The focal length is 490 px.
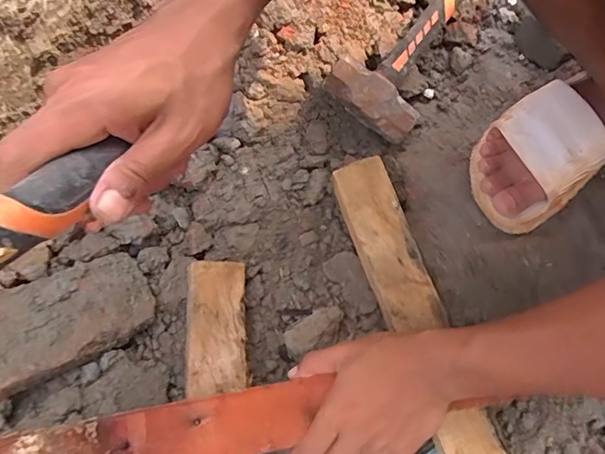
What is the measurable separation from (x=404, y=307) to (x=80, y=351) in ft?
1.009

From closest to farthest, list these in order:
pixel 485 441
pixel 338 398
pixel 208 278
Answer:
pixel 338 398 < pixel 485 441 < pixel 208 278

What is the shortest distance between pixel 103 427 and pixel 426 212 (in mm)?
372

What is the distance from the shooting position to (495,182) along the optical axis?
500 mm

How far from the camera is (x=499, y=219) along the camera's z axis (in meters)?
0.516

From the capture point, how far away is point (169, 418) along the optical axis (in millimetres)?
414

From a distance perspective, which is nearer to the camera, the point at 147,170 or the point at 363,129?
the point at 147,170

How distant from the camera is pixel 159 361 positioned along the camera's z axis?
1.705ft

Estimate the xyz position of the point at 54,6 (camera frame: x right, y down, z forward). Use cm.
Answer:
(-19.8, -17.7, 39.9)

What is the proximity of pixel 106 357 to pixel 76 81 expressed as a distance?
0.342 metres

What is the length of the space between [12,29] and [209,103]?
23.9 centimetres

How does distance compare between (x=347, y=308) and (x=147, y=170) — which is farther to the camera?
(x=347, y=308)

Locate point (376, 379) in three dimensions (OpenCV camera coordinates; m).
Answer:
(0.060, 0.120, 0.388)

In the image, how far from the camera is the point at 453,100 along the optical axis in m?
0.589

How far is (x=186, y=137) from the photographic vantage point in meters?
0.247

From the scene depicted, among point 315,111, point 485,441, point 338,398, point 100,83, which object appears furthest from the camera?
point 315,111

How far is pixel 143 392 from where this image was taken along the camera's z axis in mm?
501

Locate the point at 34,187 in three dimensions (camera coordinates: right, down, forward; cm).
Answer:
(-11.3, -1.7, 21.5)

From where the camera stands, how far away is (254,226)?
56.3 cm

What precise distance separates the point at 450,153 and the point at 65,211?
0.438 m

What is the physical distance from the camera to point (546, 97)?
50.4cm

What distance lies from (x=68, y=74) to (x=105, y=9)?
0.238m

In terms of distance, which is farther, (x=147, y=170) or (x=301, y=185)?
(x=301, y=185)
